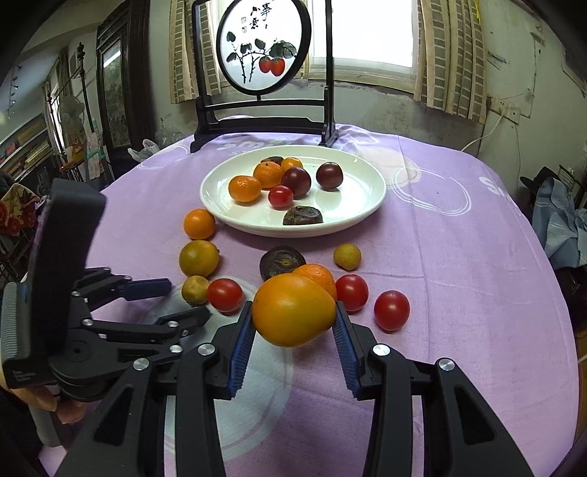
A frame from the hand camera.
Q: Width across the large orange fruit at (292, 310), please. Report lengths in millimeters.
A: 35 millimeters.
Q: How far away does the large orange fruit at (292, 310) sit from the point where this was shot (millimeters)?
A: 95 millimeters.
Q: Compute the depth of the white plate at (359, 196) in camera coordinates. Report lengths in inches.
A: 11.7 inches.
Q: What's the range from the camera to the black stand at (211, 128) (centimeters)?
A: 53.2 centimeters.
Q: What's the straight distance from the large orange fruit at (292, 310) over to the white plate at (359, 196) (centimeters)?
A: 24.4 centimeters.
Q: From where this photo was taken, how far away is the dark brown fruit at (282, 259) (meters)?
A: 0.204 meters.
